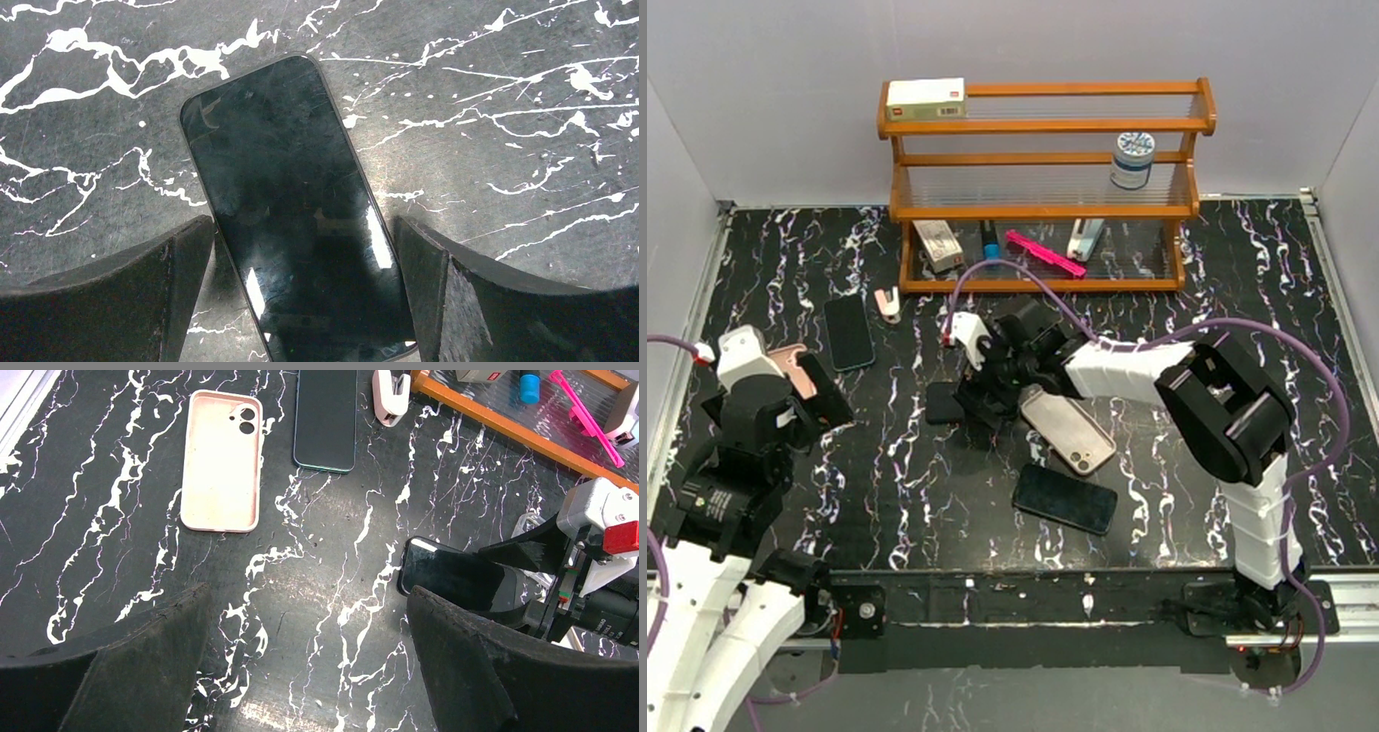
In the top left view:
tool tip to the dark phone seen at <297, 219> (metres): 0.005
